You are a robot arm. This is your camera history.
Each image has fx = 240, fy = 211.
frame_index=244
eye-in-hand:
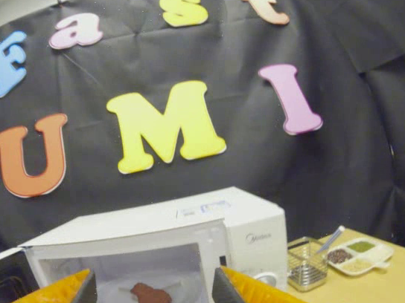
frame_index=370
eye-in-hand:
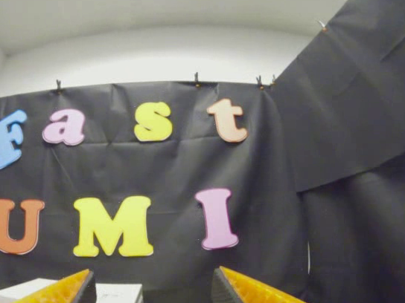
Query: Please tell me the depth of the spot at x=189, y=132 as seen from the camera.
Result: 122.3 cm
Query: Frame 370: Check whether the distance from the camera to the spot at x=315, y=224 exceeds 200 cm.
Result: no
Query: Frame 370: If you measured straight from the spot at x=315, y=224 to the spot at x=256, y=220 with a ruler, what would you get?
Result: 30.2 cm
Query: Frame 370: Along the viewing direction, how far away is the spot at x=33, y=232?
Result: 80.1 cm
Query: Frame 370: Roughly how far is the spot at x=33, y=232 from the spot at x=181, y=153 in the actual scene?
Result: 82.2 cm
